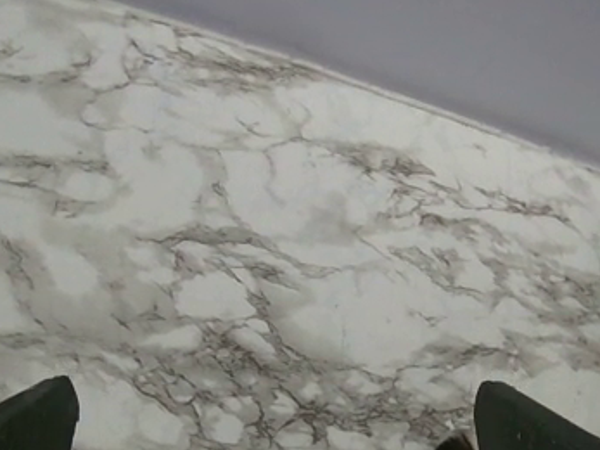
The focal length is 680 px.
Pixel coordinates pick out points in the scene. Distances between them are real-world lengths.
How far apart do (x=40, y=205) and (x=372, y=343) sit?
26.7 centimetres

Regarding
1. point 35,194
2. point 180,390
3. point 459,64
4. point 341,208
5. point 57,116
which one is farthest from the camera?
point 459,64

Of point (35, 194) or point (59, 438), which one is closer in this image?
point (59, 438)

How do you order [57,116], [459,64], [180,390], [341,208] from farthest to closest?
1. [459,64]
2. [341,208]
3. [57,116]
4. [180,390]

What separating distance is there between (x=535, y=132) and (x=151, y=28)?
0.38 meters

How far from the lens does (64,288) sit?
1.540 ft

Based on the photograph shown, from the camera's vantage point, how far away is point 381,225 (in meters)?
0.58

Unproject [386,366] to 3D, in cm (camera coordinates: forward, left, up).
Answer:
(51.3, -6.7, -10.8)

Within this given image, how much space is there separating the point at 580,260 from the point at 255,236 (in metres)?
0.31

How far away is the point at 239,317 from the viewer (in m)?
0.50

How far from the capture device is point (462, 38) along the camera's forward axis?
62.0 cm

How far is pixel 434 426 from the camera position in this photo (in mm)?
499

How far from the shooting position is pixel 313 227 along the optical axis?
0.56 m

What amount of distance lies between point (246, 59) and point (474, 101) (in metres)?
0.22

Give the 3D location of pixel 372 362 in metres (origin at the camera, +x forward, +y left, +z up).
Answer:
(0.510, -0.056, -0.105)

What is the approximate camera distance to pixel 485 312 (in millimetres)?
567

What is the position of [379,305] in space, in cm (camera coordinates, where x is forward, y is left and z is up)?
(53.9, -6.4, -6.5)

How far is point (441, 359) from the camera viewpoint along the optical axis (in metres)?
0.53

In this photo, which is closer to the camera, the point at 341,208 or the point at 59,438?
the point at 59,438

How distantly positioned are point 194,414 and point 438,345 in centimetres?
20.5

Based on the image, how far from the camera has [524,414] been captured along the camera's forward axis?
116mm

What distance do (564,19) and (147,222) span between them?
1.263 ft

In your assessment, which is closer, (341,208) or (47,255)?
(47,255)
